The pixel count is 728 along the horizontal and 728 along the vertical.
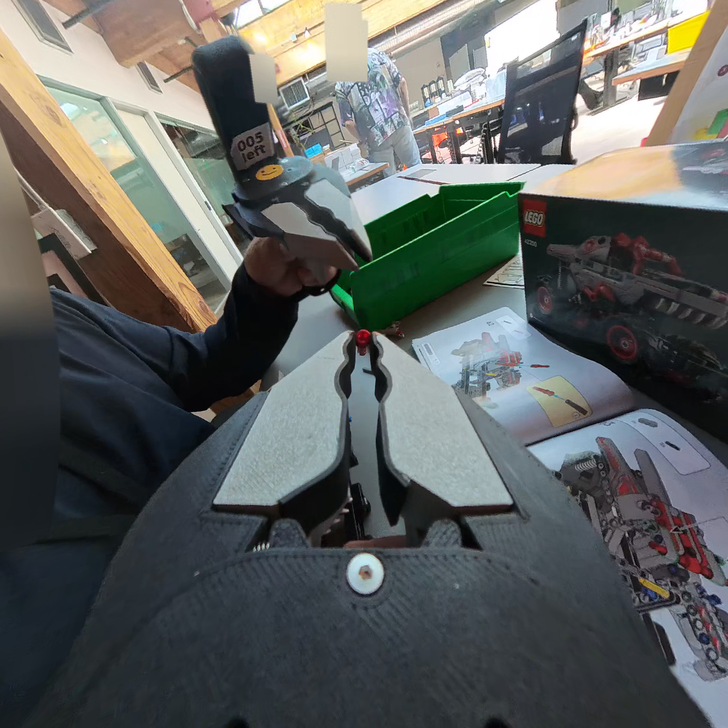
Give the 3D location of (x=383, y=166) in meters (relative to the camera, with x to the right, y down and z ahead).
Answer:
(0.168, -1.728, 2.674)

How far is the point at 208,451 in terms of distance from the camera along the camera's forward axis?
2.98 inches

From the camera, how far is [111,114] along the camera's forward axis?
3390mm

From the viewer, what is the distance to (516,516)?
0.063 m

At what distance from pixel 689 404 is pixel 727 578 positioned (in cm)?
10.2

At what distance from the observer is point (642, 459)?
0.189m

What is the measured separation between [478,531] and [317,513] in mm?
35

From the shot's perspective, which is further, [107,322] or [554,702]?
[107,322]

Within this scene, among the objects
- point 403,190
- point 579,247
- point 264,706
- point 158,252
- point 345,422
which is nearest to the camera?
point 264,706

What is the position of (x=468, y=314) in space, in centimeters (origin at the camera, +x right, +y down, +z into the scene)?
(13.9, -6.6, 40.7)

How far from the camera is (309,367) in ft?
0.353

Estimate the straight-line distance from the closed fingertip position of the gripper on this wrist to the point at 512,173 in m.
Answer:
0.958

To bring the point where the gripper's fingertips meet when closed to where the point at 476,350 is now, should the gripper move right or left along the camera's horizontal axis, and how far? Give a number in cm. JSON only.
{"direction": "right", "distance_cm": 12.5}

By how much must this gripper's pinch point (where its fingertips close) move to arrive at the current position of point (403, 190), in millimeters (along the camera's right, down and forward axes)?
(167, -716, 1130)

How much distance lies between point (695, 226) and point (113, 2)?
20.292 ft

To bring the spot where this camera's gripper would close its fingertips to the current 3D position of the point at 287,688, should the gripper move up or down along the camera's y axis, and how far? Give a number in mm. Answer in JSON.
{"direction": "down", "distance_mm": 55}

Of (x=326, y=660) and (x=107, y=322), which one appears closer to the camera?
(x=326, y=660)

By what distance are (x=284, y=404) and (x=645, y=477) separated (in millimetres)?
220

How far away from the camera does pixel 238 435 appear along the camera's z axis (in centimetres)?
8.0

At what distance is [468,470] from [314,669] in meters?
0.047

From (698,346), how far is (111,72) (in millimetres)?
5781

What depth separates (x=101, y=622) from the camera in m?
0.047

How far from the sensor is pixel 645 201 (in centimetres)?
17.7

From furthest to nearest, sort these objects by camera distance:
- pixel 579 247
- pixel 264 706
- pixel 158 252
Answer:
1. pixel 158 252
2. pixel 579 247
3. pixel 264 706

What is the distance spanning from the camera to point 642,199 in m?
0.181

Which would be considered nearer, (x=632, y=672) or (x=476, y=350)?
(x=632, y=672)

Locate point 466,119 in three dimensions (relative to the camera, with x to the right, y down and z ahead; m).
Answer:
(1.218, -2.903, 3.628)
